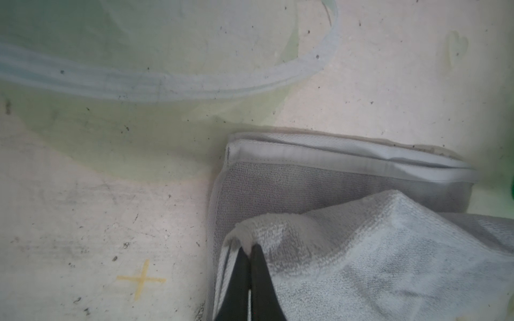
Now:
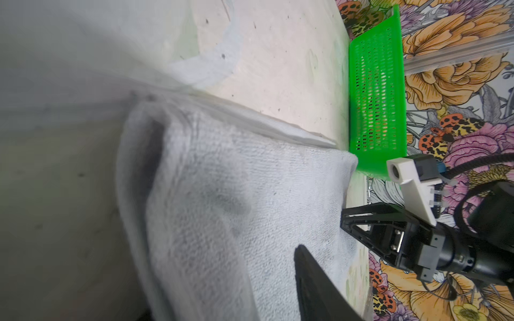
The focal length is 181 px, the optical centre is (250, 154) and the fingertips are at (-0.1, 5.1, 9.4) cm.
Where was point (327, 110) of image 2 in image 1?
[469, 110]
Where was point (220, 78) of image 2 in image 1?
[311, 74]
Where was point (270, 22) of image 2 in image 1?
[382, 15]
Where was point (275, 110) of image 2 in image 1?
[367, 102]
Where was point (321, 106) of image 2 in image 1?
[457, 104]
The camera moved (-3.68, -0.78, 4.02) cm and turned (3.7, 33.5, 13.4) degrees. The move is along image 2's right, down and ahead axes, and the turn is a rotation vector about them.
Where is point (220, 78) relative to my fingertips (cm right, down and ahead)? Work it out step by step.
Same point in image 1: (311, 74)
Lens distortion: small
Without the rotation = (311, 74) rotated by (-3.7, -33.5, -13.4) degrees = (184, 88)
Disparity in x = 184 - 220 = -36 px
Pixels from centre = 184 - 250 = -66 px
Depth = (focal length · move right - pixels from centre · move ahead) / disparity = (181 · (-3.68) - (-66) · 4.02) / (-36) = (-666.08 - (-265.32)) / (-36) = -400.76 / (-36) = 11.1 cm
Right of the camera ≈ -1.8 cm
Down from the camera ≈ -4.4 cm
From the fingertips = (right, down, depth) - fingertips = (-1.8, -4.4, 11.1) - (-0.1, 5.1, 9.4) = (-1.7, -9.5, 1.7) cm
Between the fingers? no
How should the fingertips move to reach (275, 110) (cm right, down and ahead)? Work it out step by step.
Same point in image 1: (367, 102)
Lens distortion: small
Without the rotation = (367, 102) rotated by (-3.7, -33.5, -13.4) degrees = (237, 111)
Disparity in x = 237 - 275 = -38 px
Pixels from centre = 237 - 250 = -13 px
Depth = (focal length · move right - pixels from centre · move ahead) / disparity = (181 · (-3.68) - (-13) · 4.02) / (-38) = (-666.08 - (-52.26)) / (-38) = -613.82 / (-38) = 16.2 cm
Right of the camera ≈ 2.3 cm
Down from the camera ≈ -3.7 cm
From the fingertips = (right, down, depth) - fingertips = (2.3, -3.7, 16.2) - (-0.1, 5.1, 9.4) = (2.4, -8.8, 6.8) cm
Between the fingers? no
